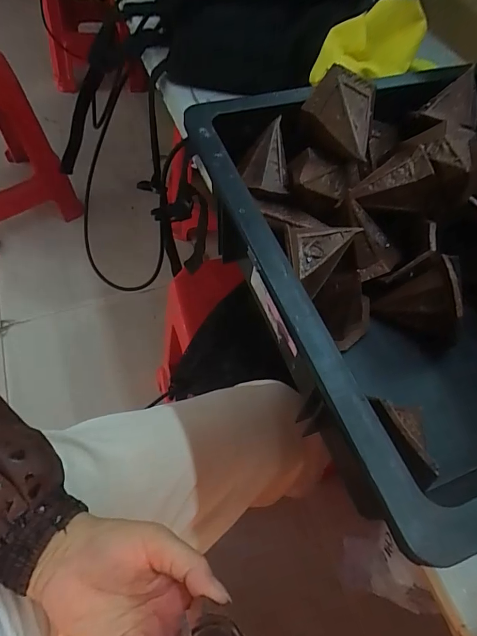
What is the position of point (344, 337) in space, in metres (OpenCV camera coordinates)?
(0.078, 0.015, 0.294)

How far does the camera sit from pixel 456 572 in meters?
0.229

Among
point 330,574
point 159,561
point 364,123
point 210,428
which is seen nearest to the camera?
point 159,561

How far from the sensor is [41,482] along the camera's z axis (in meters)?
0.272

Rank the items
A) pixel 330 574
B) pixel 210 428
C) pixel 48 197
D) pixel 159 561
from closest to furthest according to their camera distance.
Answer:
pixel 159 561, pixel 210 428, pixel 330 574, pixel 48 197

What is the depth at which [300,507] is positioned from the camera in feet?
2.942

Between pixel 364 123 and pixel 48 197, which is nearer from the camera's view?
pixel 364 123

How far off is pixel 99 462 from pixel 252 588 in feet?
2.257

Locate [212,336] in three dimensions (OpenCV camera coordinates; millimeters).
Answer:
(-36, 26, 559)

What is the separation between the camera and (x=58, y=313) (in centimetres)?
114.6

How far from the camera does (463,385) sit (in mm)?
299

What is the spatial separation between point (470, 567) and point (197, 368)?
387mm

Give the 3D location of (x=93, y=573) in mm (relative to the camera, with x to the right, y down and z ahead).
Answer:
(-89, 156, 242)

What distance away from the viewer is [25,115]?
105.3 centimetres

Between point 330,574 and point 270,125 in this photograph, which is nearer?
point 270,125

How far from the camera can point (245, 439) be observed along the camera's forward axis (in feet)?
1.202

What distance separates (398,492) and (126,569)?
0.175m

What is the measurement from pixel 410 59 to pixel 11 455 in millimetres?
517

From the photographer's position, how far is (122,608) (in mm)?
249

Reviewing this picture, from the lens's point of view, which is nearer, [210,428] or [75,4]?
[210,428]

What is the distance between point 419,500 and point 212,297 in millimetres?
568

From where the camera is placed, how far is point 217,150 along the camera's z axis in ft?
0.883

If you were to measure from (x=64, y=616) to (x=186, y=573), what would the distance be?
0.254 feet
